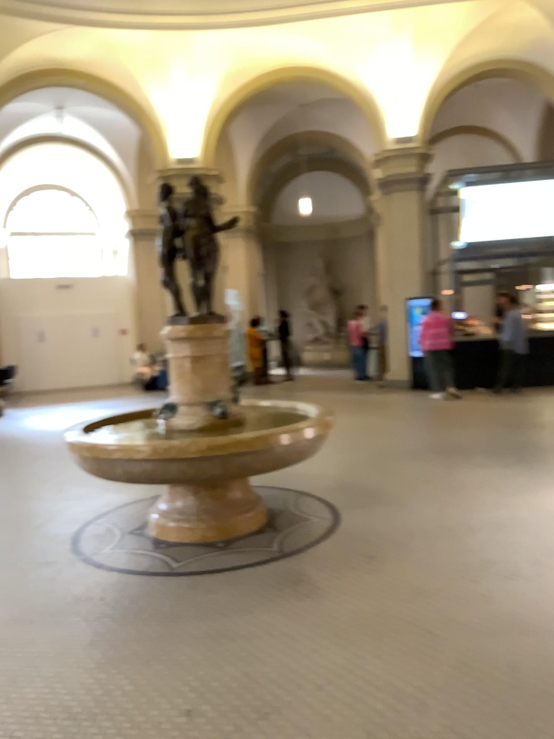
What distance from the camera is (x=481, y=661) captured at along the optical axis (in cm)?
262

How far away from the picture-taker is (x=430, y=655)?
2686 millimetres

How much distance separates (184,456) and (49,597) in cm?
108

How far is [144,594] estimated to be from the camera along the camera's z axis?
3.46 m

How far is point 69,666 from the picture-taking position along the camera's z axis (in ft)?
9.06

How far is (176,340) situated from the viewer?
4438 millimetres

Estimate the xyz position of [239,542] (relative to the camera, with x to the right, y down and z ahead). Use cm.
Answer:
(-26, 117, 415)

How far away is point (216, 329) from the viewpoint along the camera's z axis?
14.8 feet

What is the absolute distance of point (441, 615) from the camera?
303 centimetres

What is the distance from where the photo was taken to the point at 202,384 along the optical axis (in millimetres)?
4453

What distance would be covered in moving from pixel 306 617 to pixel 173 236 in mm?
2704

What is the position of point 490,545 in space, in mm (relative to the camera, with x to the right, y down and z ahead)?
(1323, 1110, 3877)

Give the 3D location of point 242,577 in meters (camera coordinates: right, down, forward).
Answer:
(-0.21, 1.22, 3.61)

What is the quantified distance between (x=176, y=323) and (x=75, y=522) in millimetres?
1762

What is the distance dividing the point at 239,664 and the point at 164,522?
1.73m

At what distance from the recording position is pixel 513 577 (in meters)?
3.42

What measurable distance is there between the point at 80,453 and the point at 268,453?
1203 millimetres

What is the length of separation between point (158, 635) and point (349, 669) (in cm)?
95
